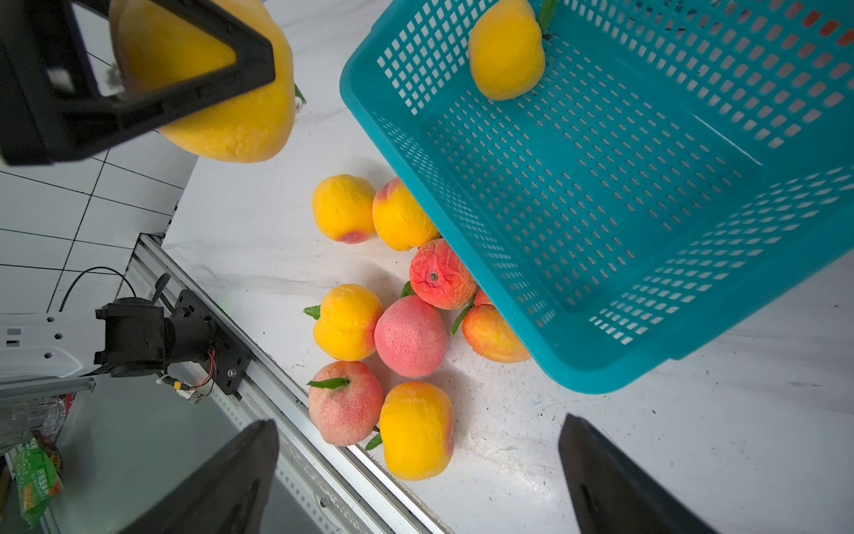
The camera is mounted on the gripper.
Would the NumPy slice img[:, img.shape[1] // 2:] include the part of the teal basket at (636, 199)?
Yes.
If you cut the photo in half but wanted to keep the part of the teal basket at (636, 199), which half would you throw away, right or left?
Left.
